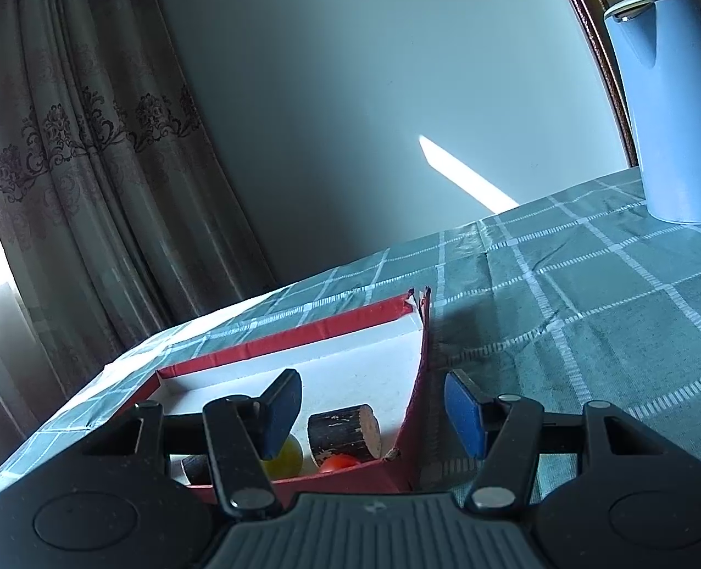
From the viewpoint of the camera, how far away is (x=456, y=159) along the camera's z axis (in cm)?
101.0

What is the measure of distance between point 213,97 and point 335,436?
4.469ft

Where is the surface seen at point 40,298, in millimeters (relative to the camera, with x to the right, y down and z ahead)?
(-777, 37, 811)

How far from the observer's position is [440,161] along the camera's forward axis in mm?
1032

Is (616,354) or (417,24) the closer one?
(616,354)

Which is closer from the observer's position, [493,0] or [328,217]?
[493,0]

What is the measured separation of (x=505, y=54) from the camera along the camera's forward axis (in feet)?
2.712

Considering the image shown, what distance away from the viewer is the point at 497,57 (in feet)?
2.759

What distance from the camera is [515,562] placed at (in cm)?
4.1

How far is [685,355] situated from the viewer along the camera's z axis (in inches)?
6.47

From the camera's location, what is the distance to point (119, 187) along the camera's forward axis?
1016 mm

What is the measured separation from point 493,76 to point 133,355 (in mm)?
1008

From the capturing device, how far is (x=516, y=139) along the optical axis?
35.85 inches

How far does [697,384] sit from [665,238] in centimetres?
20.1

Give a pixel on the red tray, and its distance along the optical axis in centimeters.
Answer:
(417, 408), 20.8 centimeters

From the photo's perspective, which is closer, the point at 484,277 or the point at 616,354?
the point at 616,354

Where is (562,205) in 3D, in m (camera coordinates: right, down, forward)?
(0.283, -0.107, 0.493)

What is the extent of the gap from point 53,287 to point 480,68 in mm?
1214
